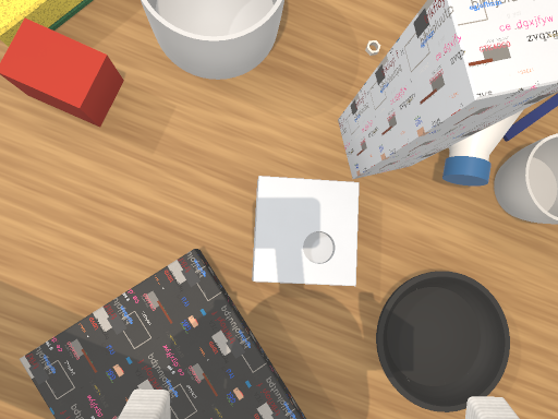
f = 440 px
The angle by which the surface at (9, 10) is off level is 0°.
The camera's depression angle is 82°.
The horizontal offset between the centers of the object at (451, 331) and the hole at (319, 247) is 11.1 cm.
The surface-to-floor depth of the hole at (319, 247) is 0.7 cm.
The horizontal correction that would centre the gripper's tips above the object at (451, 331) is 12.6 cm.
